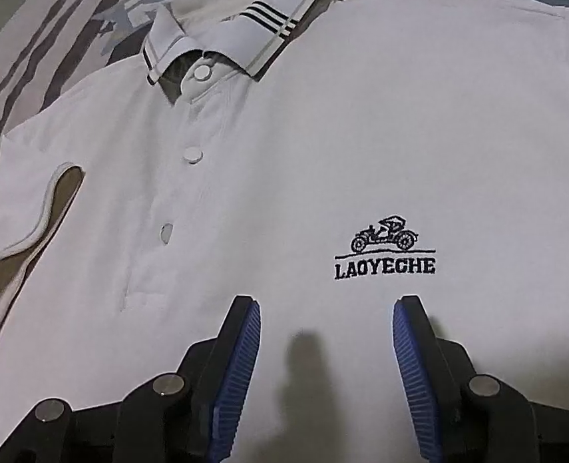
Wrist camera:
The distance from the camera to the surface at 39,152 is 304 millimetres.
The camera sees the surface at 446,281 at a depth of 144 millimetres.
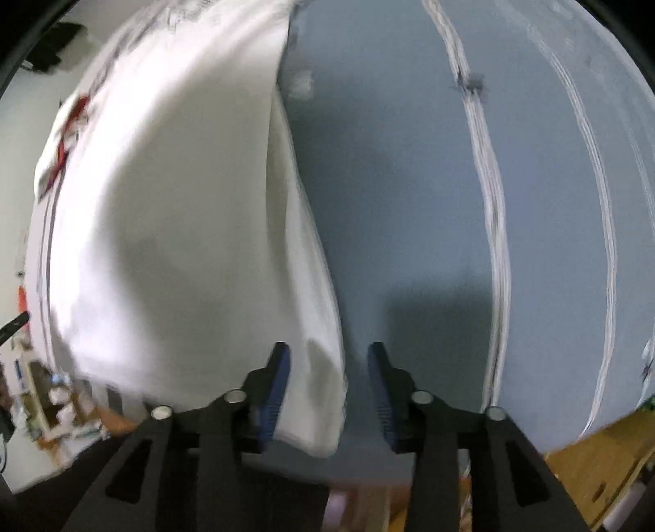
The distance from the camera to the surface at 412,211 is 160 millimetres.
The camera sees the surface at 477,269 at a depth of 155 millimetres.
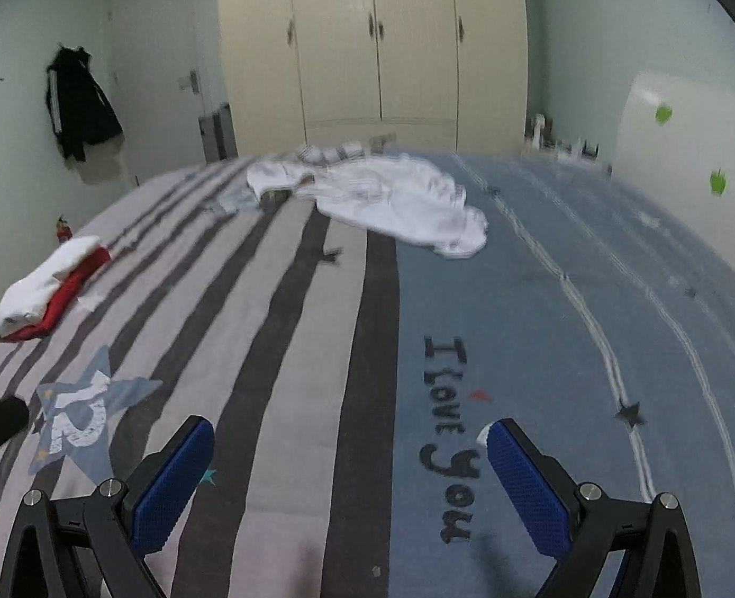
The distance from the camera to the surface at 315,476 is 193 millimetres.
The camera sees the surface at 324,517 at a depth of 171 millimetres.
